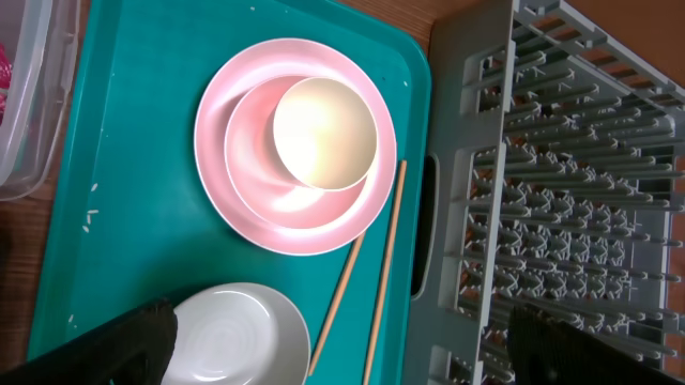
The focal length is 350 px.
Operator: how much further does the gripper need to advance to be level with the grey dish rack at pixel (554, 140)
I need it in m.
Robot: 0.341 m
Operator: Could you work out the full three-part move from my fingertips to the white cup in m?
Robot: left: 0.013 m, up: 0.010 m, forward: 0.166 m
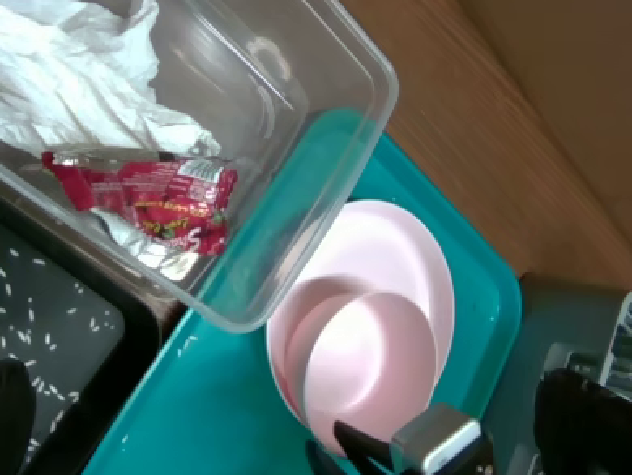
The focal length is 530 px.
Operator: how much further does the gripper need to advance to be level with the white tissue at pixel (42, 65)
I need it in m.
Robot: 0.203 m
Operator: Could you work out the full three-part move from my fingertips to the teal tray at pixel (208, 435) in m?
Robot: left: 0.055 m, down: 0.228 m, forward: 0.182 m
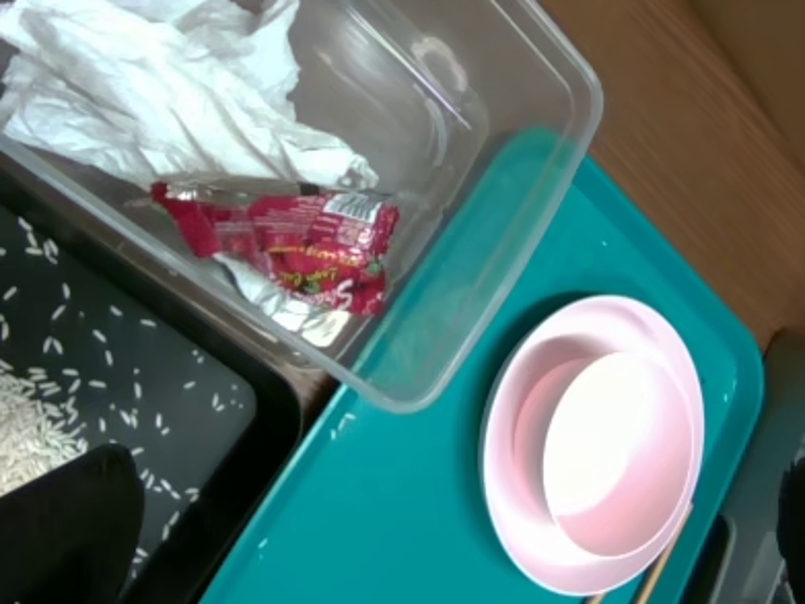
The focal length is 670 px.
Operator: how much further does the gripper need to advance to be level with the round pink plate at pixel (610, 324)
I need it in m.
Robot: 0.300 m
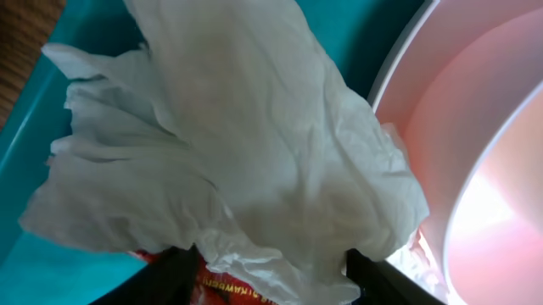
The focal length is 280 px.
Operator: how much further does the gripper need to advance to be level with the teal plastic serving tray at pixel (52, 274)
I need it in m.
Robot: 0.018 m
